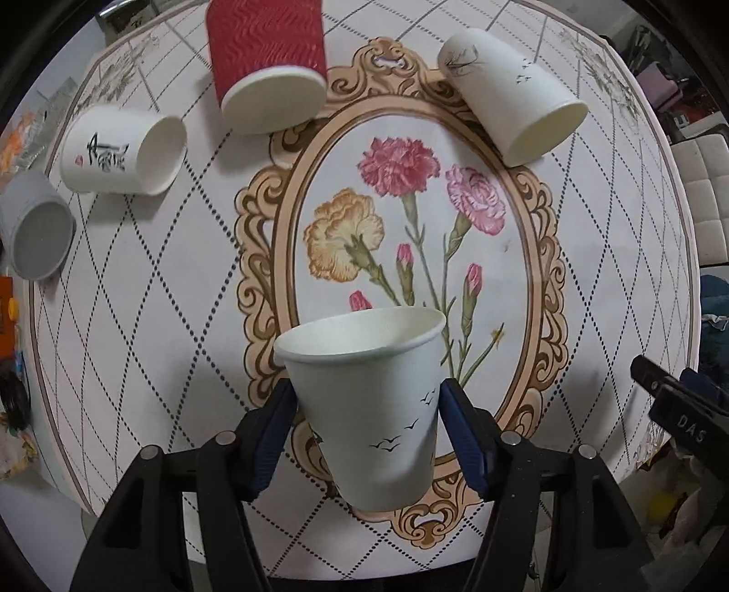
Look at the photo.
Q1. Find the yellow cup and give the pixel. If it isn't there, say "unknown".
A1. unknown

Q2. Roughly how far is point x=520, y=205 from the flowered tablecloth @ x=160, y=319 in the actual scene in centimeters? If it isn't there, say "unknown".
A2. 25.0 cm

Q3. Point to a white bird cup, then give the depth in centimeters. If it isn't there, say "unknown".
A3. x=510, y=91, 10.2 cm

